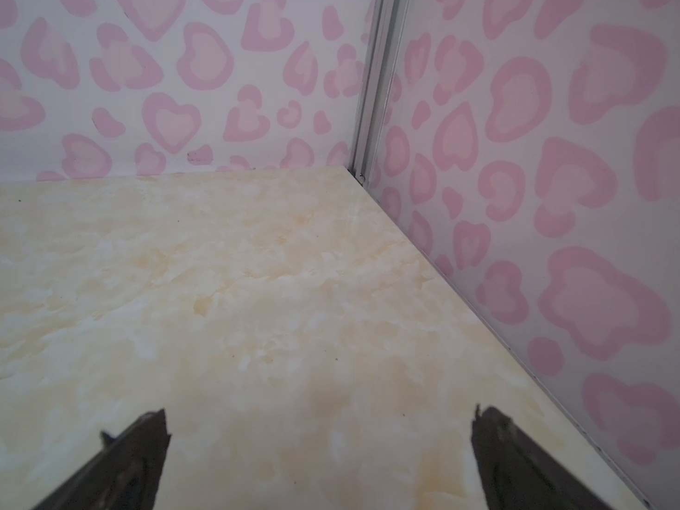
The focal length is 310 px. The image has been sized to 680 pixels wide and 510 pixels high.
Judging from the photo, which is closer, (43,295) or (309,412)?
(309,412)

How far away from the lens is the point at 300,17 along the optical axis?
40.9 centimetres

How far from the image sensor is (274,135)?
0.482 metres

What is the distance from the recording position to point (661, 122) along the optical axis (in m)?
0.231

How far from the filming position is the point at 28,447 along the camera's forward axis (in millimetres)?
165

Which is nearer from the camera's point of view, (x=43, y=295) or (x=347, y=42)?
(x=43, y=295)

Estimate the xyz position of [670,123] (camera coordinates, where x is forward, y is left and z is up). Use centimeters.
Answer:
(22.7, -22.1, 8.3)

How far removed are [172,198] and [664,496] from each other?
0.518m

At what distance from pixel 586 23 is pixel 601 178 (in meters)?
0.115

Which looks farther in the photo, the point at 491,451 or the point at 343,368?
the point at 343,368

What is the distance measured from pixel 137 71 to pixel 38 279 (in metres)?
0.262

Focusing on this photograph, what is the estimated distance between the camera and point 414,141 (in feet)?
1.480

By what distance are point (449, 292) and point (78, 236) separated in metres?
0.381

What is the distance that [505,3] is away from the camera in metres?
0.315

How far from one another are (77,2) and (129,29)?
0.166 ft

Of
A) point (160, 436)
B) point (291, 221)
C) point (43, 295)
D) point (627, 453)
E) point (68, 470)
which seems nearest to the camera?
point (160, 436)

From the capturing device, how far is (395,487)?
18.7cm

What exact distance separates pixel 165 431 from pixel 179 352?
0.150 meters

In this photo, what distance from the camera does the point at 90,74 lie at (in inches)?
13.75

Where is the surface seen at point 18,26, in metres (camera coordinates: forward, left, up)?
(0.304, 0.345, 0.229)

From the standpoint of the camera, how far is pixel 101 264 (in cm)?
27.4

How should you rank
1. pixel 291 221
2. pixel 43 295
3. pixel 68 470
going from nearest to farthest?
pixel 68 470 < pixel 43 295 < pixel 291 221

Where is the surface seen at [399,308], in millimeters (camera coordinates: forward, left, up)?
(296, -54, -47)
